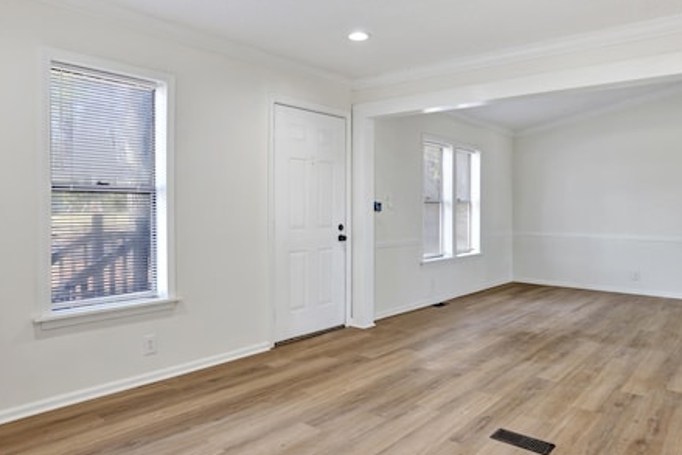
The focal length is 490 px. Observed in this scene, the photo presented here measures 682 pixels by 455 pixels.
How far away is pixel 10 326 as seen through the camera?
286 centimetres

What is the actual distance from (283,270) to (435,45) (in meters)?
2.34

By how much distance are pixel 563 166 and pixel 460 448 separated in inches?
249

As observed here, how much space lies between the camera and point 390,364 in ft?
12.9

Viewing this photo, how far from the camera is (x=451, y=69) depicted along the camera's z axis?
171 inches

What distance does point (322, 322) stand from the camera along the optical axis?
488 centimetres

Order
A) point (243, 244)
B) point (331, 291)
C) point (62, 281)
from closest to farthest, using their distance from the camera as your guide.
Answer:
1. point (62, 281)
2. point (243, 244)
3. point (331, 291)

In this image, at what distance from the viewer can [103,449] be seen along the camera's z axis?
2557mm

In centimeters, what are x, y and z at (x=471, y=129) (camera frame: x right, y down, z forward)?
(193, -144, 708)

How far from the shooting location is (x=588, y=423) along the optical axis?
283 cm

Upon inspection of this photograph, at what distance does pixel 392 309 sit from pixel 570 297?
2939 millimetres

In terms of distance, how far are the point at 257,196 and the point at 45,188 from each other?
1602 mm

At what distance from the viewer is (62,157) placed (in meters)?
3.07

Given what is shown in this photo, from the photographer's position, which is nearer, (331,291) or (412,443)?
(412,443)

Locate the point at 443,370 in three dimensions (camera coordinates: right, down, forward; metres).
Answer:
(0.80, 1.11, 3.76)

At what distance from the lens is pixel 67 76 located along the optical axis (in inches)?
121

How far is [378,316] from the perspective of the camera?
214 inches

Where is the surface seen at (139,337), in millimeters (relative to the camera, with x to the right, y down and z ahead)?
(-1401, 767, 3423)

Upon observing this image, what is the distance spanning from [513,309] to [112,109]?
4940 millimetres

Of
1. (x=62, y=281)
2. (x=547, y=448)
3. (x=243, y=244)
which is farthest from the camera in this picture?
(x=243, y=244)

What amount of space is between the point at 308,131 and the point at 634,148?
5185mm

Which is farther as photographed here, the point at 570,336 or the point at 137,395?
the point at 570,336

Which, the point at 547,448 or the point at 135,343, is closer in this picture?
the point at 547,448
